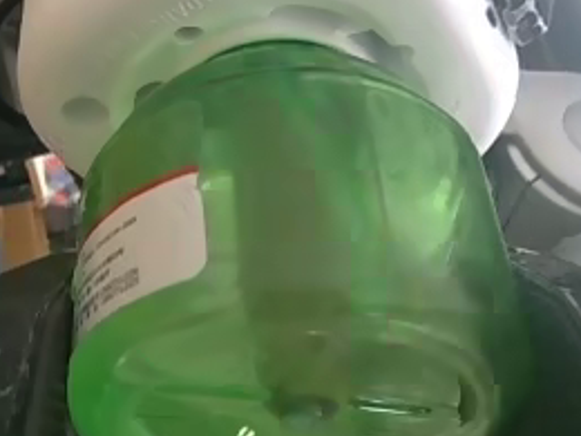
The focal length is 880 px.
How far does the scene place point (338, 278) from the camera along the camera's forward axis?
6.8cm

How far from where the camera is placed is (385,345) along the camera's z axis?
69mm

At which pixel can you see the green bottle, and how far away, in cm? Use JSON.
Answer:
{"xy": [278, 273], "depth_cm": 6.8}

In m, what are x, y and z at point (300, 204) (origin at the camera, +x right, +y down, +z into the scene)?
(0.001, -0.001, 0.071)

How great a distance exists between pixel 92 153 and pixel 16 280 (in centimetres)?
2.8

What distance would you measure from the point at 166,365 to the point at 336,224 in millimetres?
18

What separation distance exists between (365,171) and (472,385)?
2.0 centimetres

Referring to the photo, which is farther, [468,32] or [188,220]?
[468,32]

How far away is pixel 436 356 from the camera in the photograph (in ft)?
0.235

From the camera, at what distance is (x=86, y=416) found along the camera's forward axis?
78mm

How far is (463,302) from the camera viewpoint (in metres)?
0.072

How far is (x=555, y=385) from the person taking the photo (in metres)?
0.076

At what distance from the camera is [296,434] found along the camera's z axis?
0.266 ft

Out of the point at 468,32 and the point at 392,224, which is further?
the point at 468,32

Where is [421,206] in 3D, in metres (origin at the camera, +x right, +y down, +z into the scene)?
(0.011, -0.001, 0.075)

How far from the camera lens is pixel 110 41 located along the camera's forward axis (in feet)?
0.300

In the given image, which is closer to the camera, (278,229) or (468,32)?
(278,229)
